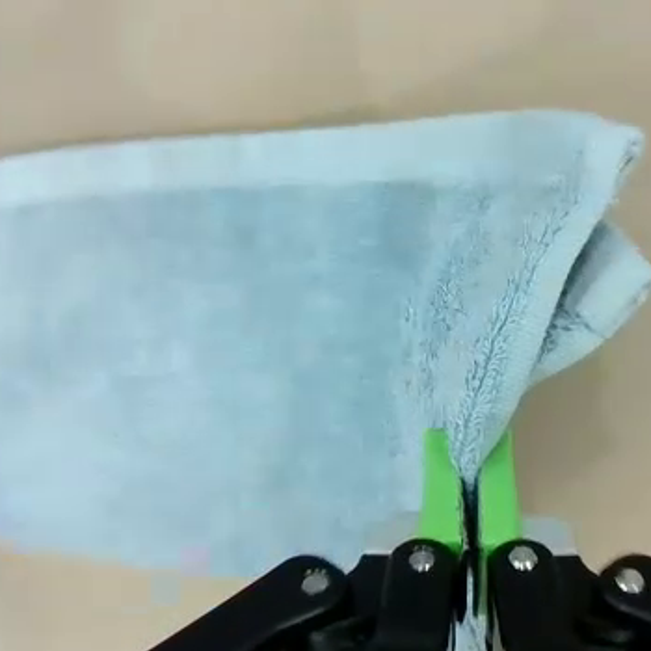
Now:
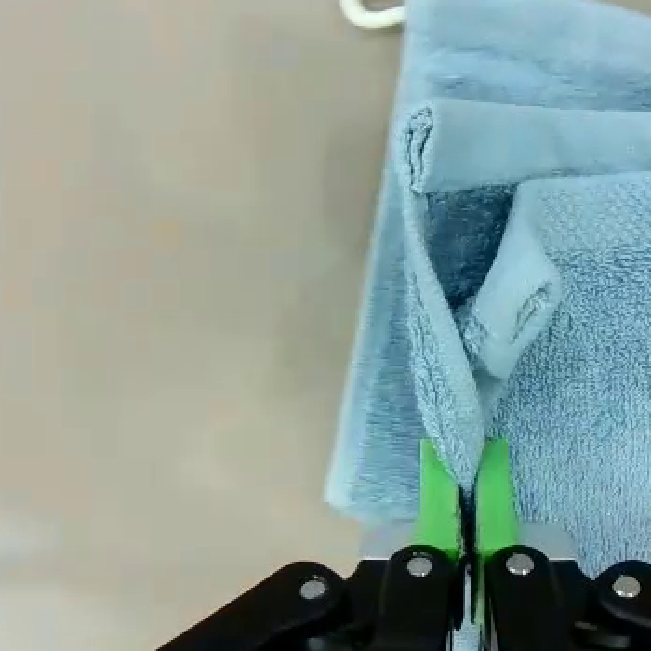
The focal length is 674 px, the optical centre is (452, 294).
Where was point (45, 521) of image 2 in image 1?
out of view
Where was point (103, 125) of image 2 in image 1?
out of view
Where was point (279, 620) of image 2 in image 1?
on the gripper
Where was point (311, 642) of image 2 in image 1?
on the gripper
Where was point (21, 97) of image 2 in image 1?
out of view
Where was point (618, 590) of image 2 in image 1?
on the gripper
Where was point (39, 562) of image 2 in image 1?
out of view
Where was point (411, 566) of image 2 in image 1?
on the gripper
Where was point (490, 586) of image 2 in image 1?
on the gripper
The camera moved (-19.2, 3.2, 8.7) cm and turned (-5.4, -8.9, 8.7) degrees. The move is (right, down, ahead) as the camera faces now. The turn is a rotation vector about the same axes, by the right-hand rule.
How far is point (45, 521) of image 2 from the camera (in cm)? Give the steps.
Same point in image 1: out of view, so can't triangulate
Estimated depth ≈ 24.4 cm
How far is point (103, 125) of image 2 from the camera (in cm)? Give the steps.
Same point in image 1: out of view, so can't triangulate
Estimated depth ≈ 19.6 cm
